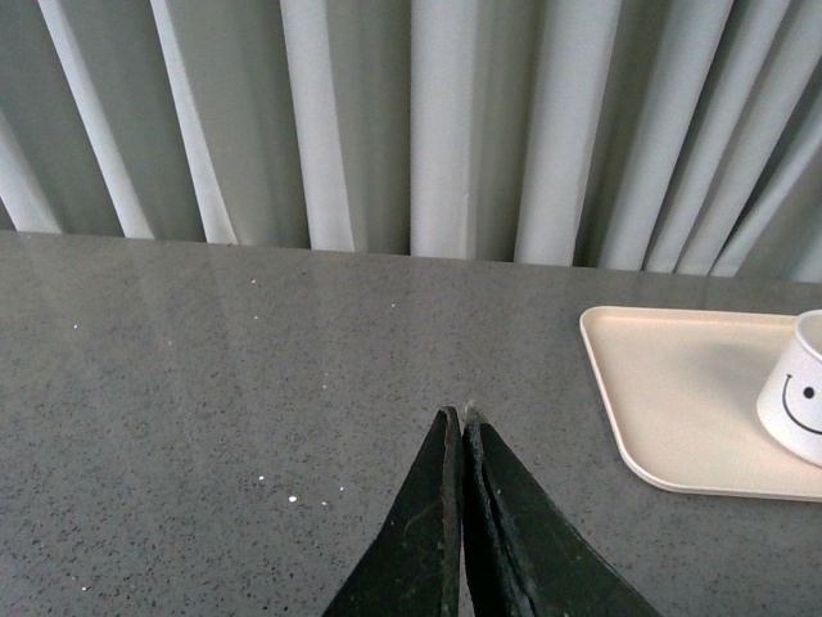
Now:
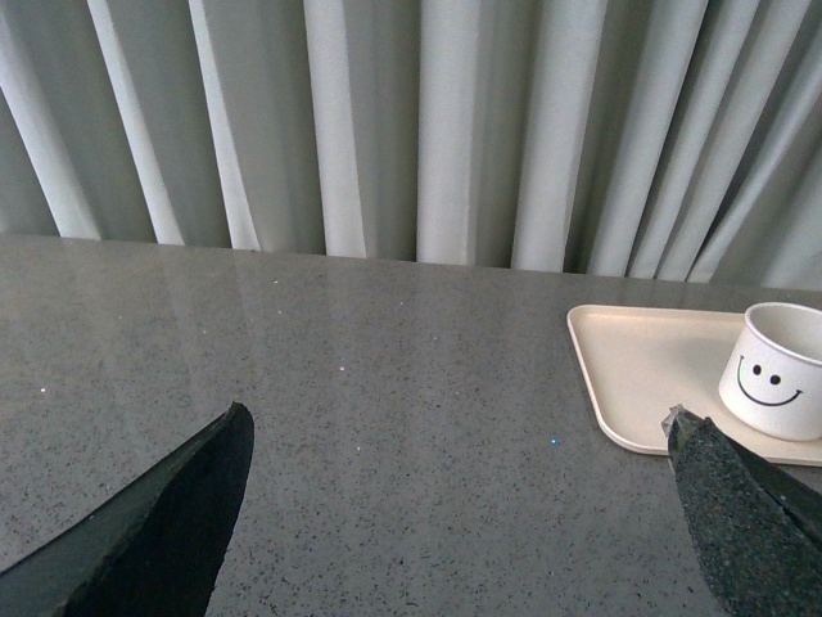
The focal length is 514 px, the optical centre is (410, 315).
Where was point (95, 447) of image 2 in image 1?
[31, 492]
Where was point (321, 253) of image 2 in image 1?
[305, 247]
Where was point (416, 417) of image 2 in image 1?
[409, 447]
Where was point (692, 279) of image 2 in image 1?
[717, 273]
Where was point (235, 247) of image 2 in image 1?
[210, 240]
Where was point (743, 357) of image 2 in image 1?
[790, 376]
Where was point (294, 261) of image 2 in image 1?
[275, 257]
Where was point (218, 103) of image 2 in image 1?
[181, 79]
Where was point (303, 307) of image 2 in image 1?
[283, 312]
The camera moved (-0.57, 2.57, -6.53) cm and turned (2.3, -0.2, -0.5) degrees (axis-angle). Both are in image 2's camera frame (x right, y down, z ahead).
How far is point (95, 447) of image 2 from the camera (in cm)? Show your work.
Match in image 1: (31, 492)
Lens distortion: small
Corrected for the turn = (31, 492) rotated by (-2.3, 0.2, 0.5) degrees = (27, 512)
Shift in x = 27 - 95 = -68 px
Pixels from centre = 27 - 410 = -383 px
Depth = (focal length · move right - pixels from centre · move ahead) / shift = (514 · (-0.57) - (-383) · (-6.53)) / (-68) = (-292.98 - 2500.99) / (-68) = -2793.97 / (-68) = 41.1 cm
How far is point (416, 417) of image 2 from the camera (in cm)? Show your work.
Match in image 1: (409, 447)
Lens distortion: small
Corrected for the turn = (409, 447) rotated by (-2.3, 0.2, 0.5) degrees = (410, 469)
Shift in y = 469 - 417 = 52 px
Pixels from centre = 469 - 315 = 154 px
Depth = (focal length · move down - pixels from centre · move ahead) / shift = (514 · 2.57 - 154 · (-6.53)) / 52 = (1320.98 - (-1005.62)) / 52 = 2326.6 / 52 = 44.7 cm
